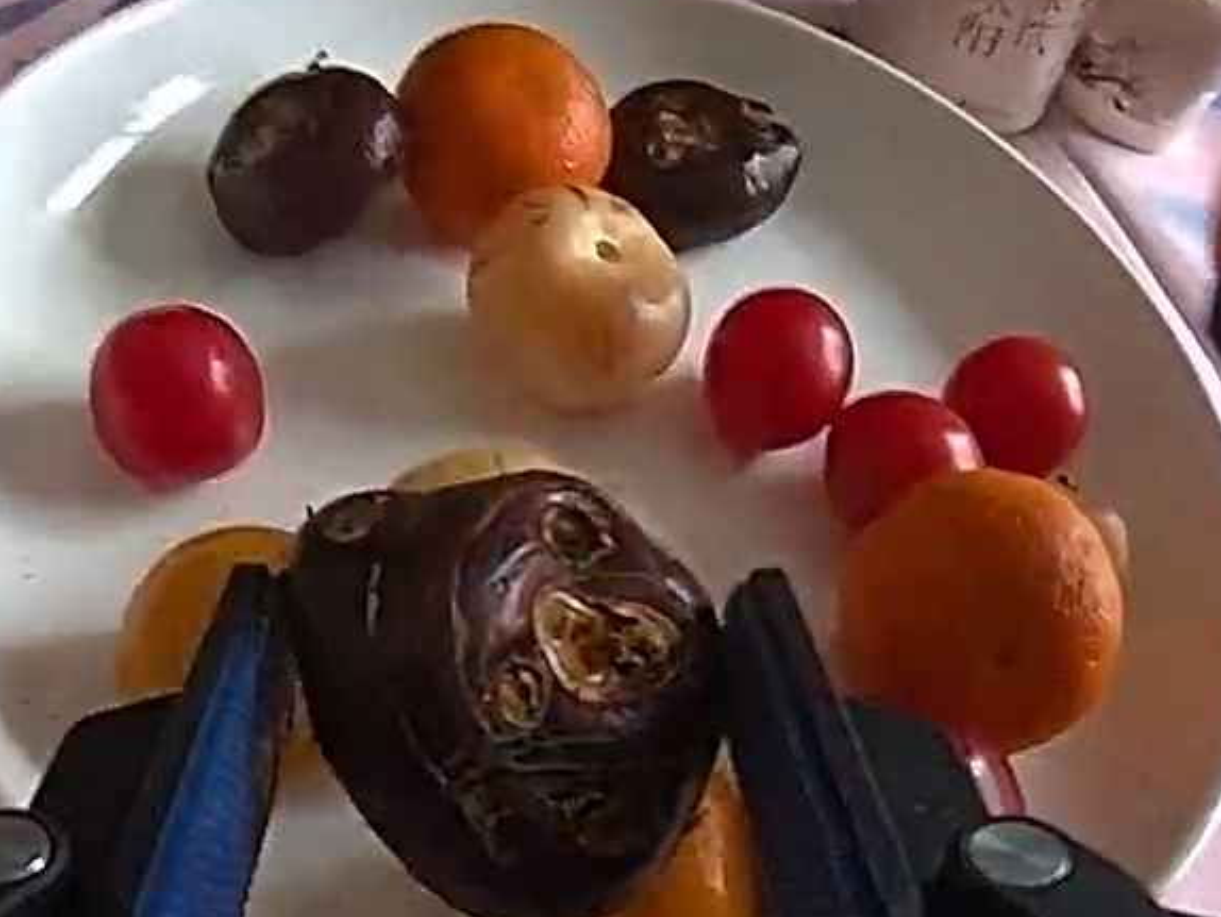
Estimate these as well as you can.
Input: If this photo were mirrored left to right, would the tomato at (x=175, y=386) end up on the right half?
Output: yes
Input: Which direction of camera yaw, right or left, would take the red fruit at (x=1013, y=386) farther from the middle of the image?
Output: left
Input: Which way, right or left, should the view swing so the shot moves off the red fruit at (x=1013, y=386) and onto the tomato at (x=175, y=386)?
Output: left
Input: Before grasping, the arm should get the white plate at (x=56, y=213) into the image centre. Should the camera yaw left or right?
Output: left
